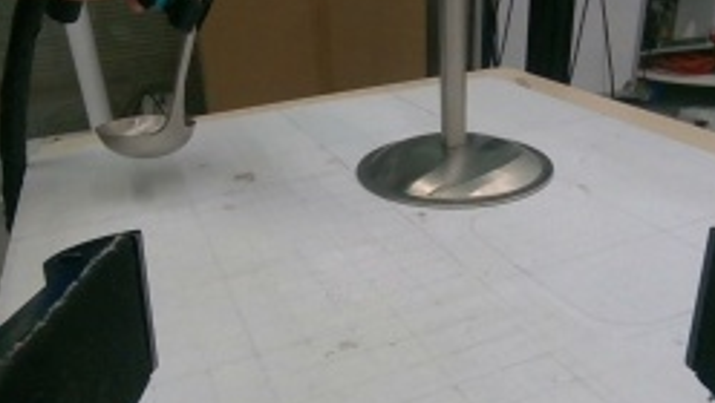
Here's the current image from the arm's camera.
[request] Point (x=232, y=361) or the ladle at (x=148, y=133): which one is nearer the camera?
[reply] Point (x=232, y=361), by the look of it.
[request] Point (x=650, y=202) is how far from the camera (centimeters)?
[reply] The camera is 39.9cm from point (x=650, y=202).
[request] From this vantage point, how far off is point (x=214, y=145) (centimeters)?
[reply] Roughly 57.5cm from the viewpoint.
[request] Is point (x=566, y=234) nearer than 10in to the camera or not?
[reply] no
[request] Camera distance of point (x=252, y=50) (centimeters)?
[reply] The depth is 190.4cm.
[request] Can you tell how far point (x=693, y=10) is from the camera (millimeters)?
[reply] Estimated at 3346mm.
